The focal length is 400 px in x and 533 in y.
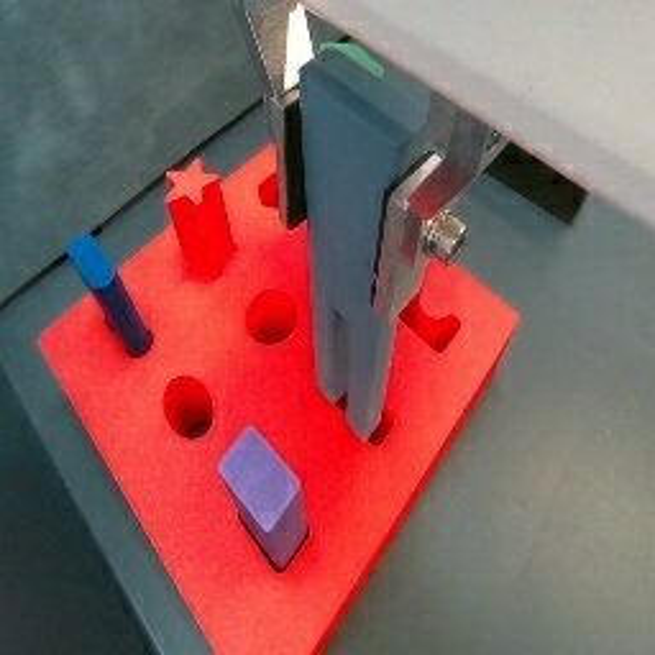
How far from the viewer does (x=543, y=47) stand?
0.06 meters

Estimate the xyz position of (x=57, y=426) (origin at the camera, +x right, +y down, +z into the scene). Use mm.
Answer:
(-194, 53, 294)

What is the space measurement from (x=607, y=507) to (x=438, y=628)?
128 millimetres

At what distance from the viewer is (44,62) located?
352 mm

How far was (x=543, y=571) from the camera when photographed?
0.24 meters

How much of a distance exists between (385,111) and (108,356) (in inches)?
8.77

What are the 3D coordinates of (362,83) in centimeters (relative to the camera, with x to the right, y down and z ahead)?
(1.2, -5.4, 11.6)

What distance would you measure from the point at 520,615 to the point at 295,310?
0.20 m

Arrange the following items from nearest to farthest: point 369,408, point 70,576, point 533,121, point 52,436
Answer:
point 533,121 < point 369,408 < point 70,576 < point 52,436

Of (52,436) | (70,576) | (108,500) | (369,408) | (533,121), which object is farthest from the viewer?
(52,436)

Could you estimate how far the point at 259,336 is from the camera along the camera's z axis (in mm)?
296

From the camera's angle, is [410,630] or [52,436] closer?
[410,630]

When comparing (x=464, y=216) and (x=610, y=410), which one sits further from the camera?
(x=464, y=216)

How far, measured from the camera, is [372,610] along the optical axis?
0.24 meters

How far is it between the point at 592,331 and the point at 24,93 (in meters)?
0.50

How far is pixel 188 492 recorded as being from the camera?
8.61 inches

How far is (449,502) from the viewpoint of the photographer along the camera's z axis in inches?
10.32

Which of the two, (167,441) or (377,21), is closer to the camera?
(377,21)

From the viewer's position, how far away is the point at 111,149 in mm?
381

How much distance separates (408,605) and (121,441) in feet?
0.60

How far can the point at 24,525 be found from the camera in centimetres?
22.0

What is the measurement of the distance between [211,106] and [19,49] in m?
0.17

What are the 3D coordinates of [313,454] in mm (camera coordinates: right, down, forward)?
(-4, 53, 227)
